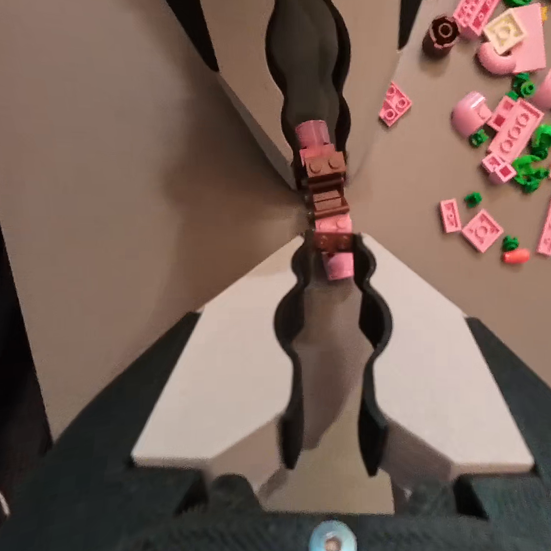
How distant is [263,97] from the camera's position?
0.511ft

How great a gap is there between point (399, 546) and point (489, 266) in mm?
179

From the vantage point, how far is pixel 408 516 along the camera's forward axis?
52 mm

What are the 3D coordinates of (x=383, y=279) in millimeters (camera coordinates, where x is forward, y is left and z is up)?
(103, -31, -1)

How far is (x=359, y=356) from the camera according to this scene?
0.656 feet

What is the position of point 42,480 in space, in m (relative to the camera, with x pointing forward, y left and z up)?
(0.067, 0.034, -0.031)

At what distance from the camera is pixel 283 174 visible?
0.189m

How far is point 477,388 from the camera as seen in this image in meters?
0.071

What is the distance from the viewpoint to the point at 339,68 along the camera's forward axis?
155 mm

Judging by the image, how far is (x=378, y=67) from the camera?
0.146 meters

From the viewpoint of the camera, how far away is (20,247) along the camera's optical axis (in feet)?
0.687

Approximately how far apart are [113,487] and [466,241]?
0.609 feet

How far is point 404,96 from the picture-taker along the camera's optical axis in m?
0.189

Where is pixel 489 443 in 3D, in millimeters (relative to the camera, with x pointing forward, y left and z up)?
(61, -36, -28)
